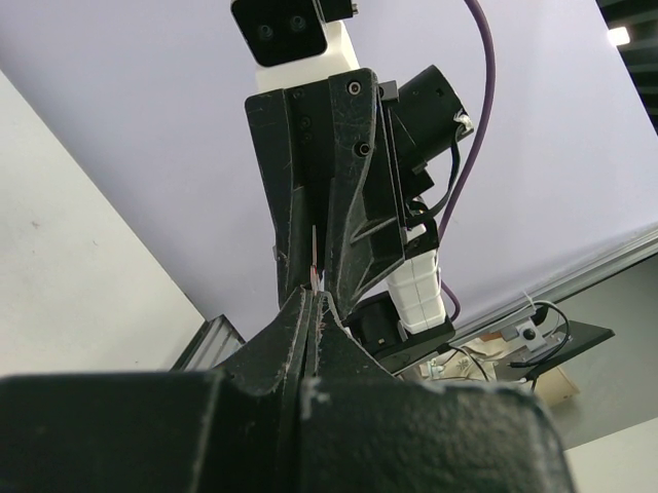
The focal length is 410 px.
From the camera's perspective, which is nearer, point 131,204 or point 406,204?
point 406,204

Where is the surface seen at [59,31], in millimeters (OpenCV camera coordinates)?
(-500, -410, 746)

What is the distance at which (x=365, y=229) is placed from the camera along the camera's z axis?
20.2 cm

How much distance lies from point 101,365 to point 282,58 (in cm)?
55.6

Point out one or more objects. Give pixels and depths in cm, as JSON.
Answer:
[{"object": "key", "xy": [313, 252], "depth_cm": 17.8}]

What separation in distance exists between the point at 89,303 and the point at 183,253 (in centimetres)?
25.8

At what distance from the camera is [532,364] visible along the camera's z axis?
27.66 inches

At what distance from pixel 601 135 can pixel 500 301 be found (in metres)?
0.36

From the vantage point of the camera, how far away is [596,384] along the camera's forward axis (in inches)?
95.70

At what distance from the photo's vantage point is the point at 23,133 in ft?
2.27

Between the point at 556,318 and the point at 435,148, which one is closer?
the point at 435,148

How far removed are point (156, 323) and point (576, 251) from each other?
2.693 ft

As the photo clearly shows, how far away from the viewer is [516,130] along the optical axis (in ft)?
2.42

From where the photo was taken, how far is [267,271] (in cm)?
86.7

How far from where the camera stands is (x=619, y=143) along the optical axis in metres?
0.73

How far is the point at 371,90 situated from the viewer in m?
0.19

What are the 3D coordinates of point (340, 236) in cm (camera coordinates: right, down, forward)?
(0.6, -0.6, 17.0)

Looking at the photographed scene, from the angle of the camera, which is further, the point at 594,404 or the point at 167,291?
the point at 594,404
